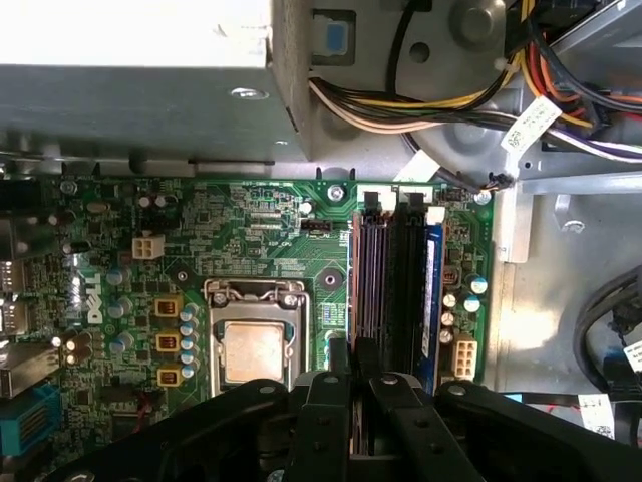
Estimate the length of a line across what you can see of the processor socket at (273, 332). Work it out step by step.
Physical size ≈ 5.0 cm
Opposite edges: (210, 337), (308, 330)
Apparent size = √((308 − 210)² + (337 − 330)²) = 98 px
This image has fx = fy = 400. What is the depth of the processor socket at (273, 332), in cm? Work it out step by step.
Distance from the camera = focal length × physical size ÷ apparent size = 400 × 5.0 ÷ 98 = 20.4 cm
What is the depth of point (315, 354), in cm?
20.6
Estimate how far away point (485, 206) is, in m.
0.197
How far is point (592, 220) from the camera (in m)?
0.213
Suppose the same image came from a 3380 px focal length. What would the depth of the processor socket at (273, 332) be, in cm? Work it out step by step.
Distance from the camera = focal length × physical size ÷ apparent size = 3380 × 5.0 ÷ 98 = 172.4 cm
